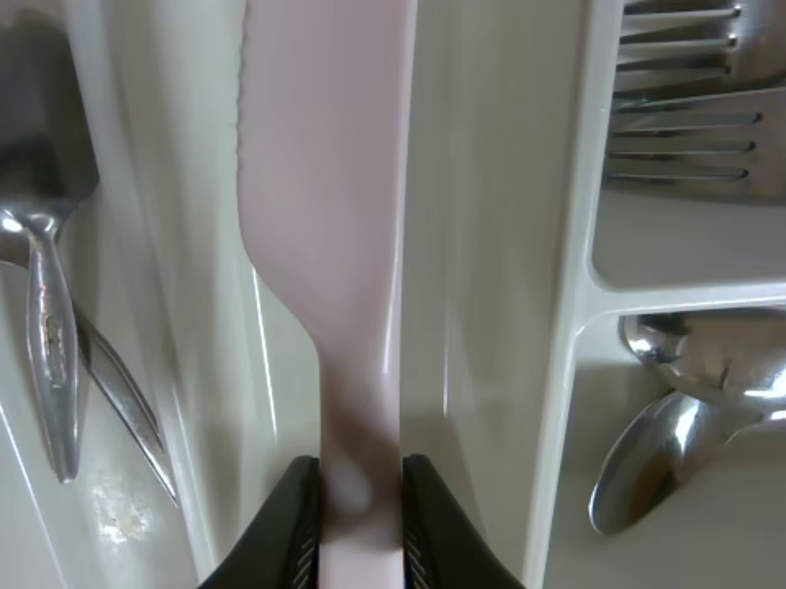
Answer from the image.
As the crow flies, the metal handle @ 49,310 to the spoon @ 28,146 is 5 centimeters.
